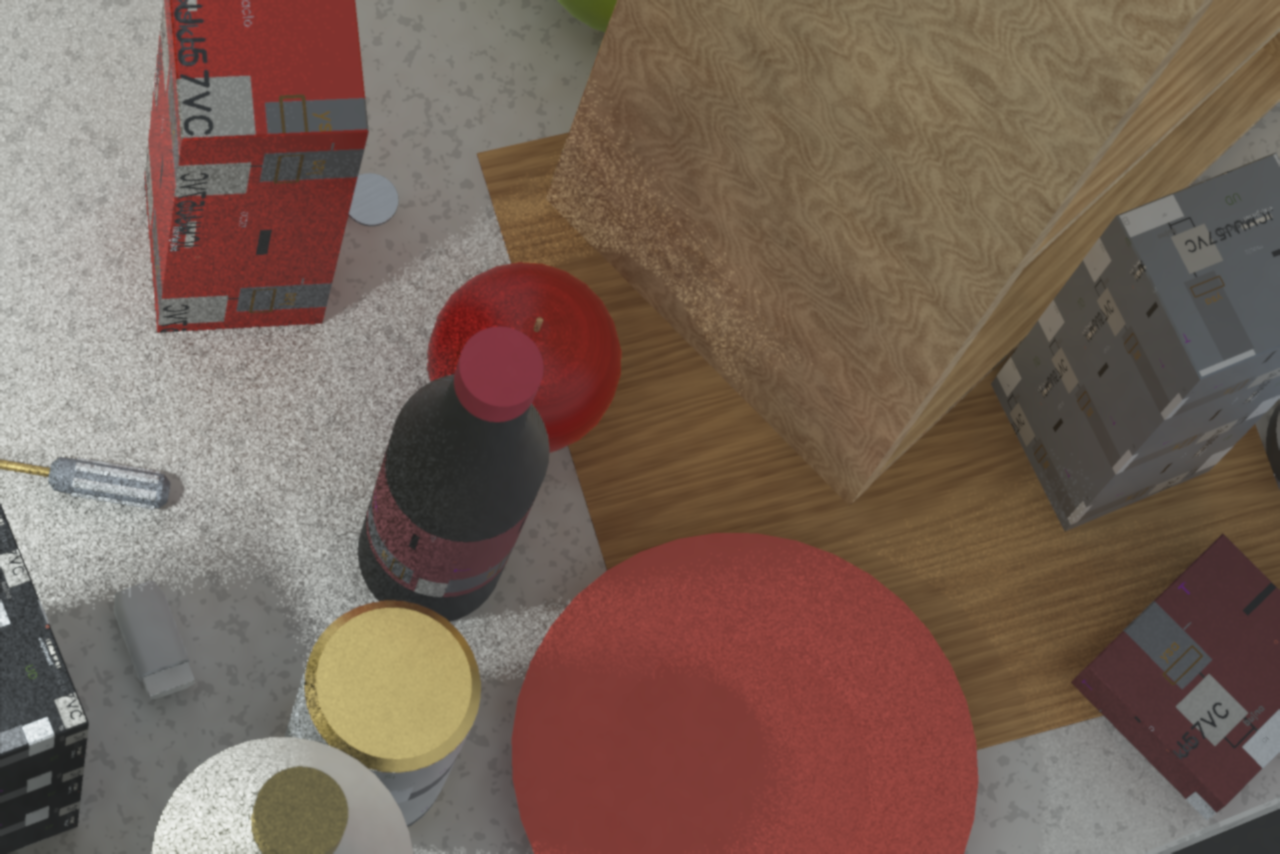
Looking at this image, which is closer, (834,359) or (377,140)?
(834,359)

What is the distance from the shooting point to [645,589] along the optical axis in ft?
5.22

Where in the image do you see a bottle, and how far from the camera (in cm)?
(458,479), 144.1 cm

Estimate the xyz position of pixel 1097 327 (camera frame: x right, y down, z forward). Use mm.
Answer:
(179, -39, 1534)

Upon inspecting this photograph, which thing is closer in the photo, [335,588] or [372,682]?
[372,682]

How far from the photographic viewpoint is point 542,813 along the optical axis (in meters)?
1.55

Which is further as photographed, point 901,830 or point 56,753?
point 901,830

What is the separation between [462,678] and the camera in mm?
1459

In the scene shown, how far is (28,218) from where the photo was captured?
63.71 inches

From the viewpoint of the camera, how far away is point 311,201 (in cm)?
149.0

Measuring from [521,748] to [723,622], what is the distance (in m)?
0.10

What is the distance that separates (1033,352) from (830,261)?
15.3 cm

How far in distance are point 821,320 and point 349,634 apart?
22.6 cm

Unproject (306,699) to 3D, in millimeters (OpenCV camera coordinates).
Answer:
(-124, 101, 1451)

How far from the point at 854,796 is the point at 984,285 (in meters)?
0.28

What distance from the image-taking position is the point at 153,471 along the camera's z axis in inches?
62.27

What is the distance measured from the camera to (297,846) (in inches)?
48.67

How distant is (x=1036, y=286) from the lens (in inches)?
65.62
